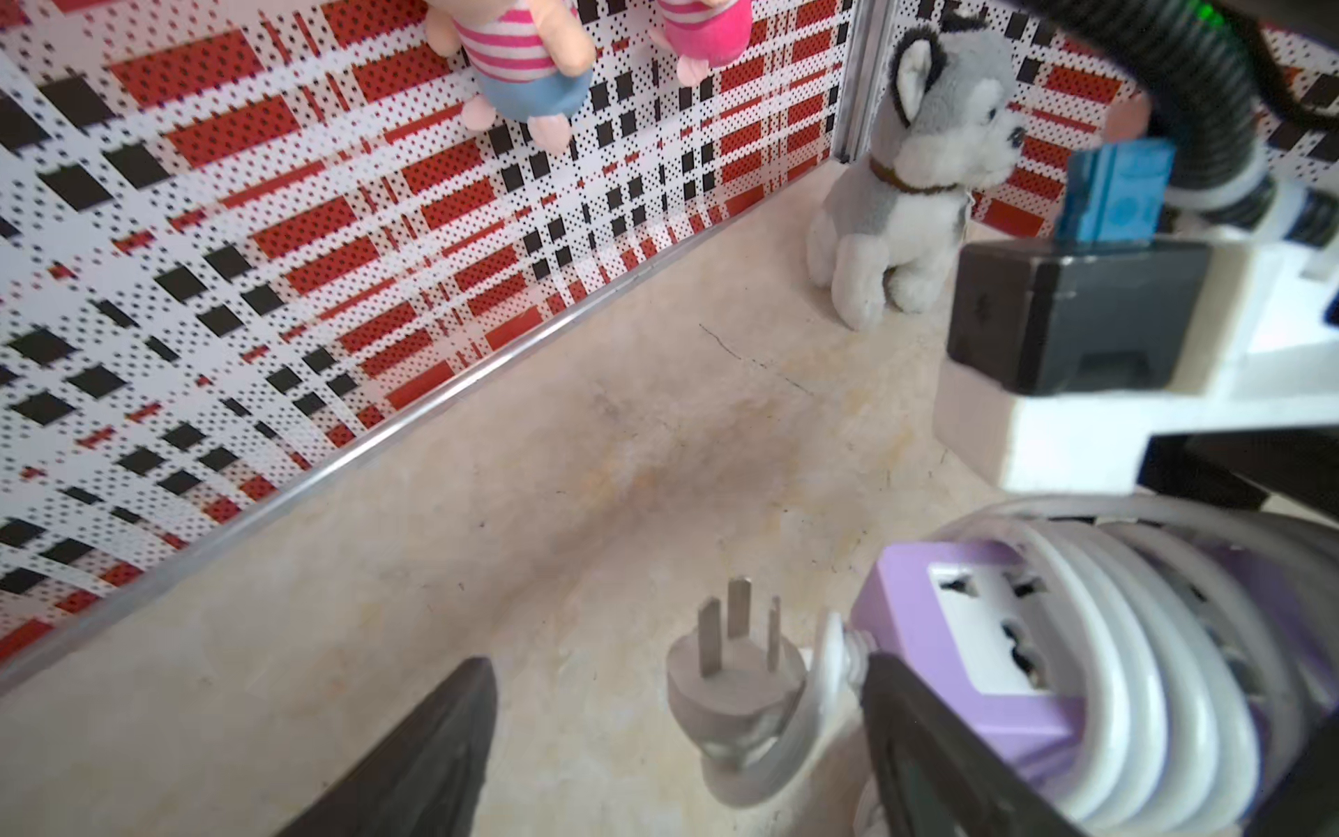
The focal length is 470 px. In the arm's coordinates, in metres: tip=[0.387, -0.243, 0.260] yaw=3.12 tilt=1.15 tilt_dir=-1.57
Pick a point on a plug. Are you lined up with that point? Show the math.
Plug: pixel (736, 681)
Going straight down, the gripper lands at: (682, 699)
Offset right in the picture ≈ 0.013 m
Offset up in the picture ≈ 0.003 m
Picture right, in the arm's axes = (cos(yaw), sin(yaw)) = (cos(3.12), sin(3.12)) = (-1.000, 0.022)
Picture up, in the arm's axes = (-sin(yaw), cos(yaw)) = (-0.022, -1.000)
Move = offset right × picture right + offset up × picture up = 0.013 × (-1.000, 0.022) + 0.003 × (-0.022, -1.000) = (-0.013, -0.003) m
Goal = tip + move = (0.387, -0.243) + (-0.013, -0.003) = (0.374, -0.246) m
Length of the move = √((-0.013)² + (-0.003)²) = 0.013 m
Lined up (within 0.02 m)? 0.013 < 0.02, so yes
